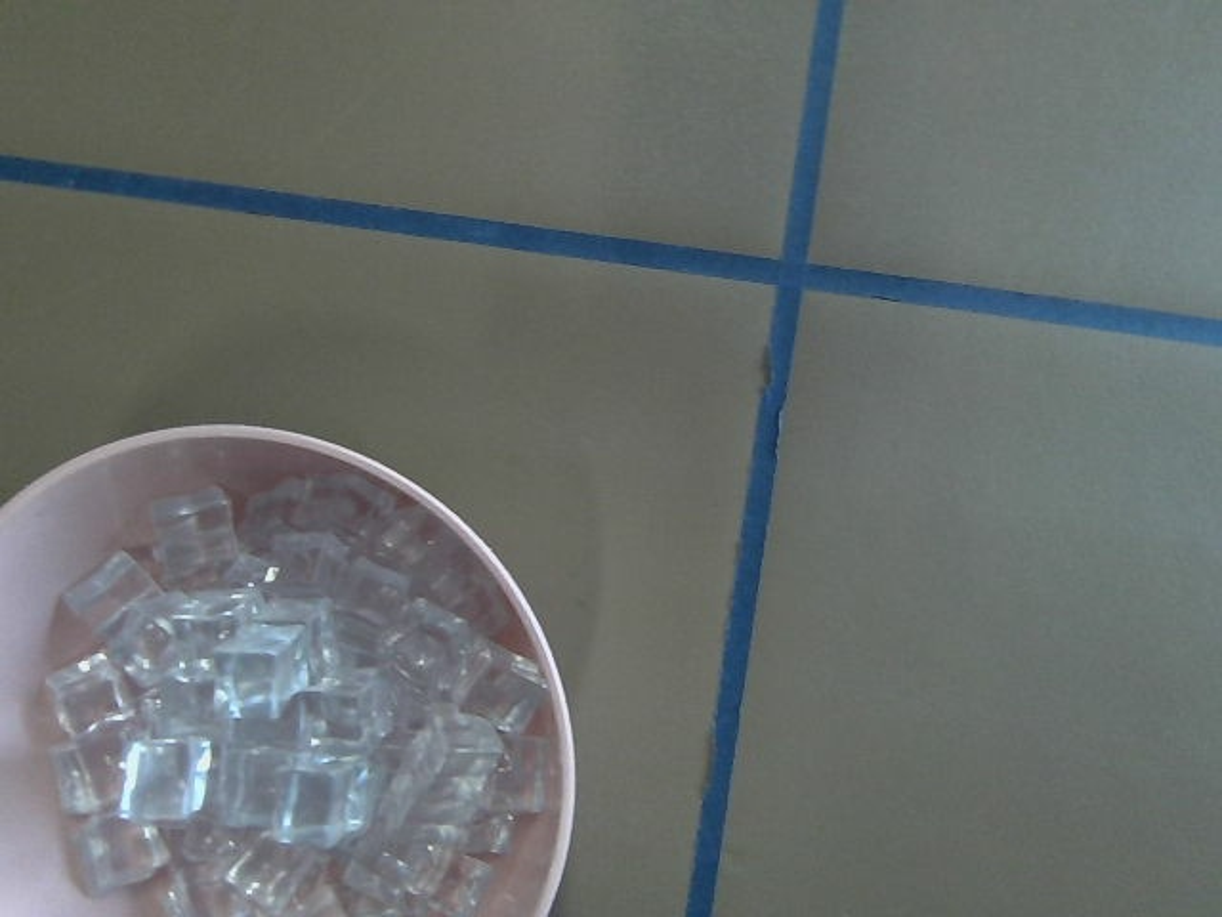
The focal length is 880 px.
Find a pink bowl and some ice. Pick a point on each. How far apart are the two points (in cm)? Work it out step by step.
Pink bowl: pixel (79, 514), depth: about 27.9 cm
Ice: pixel (86, 688), depth: about 30.3 cm
Gap in the image plane: about 6.3 cm
Depth gap = 30.3 - 27.9 = 2.4 cm
Straight-line distance = sqrt(gap in the image plane^2 + depth gap^2) = sqrt(6.3^2 + 2.4^2) = 6.7 cm
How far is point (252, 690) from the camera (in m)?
0.294
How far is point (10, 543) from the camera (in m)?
0.266
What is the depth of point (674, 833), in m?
0.347
